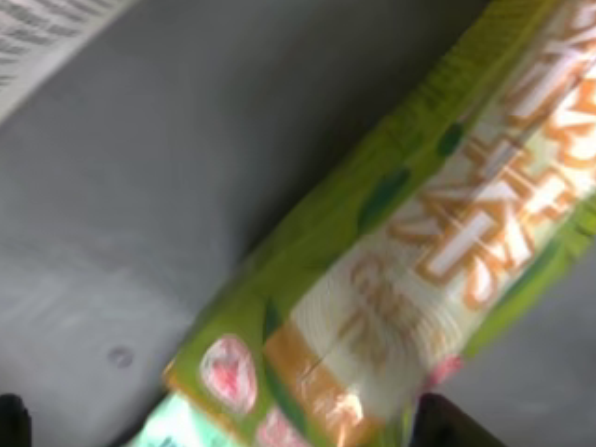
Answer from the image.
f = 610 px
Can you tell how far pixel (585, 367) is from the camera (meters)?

It's 0.17 meters away.

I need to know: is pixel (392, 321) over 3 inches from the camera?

yes

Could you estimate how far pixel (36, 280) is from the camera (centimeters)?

Maybe 15 centimeters.

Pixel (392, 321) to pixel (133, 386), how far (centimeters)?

They're about 10 centimeters apart.

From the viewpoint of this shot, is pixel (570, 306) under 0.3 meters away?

yes

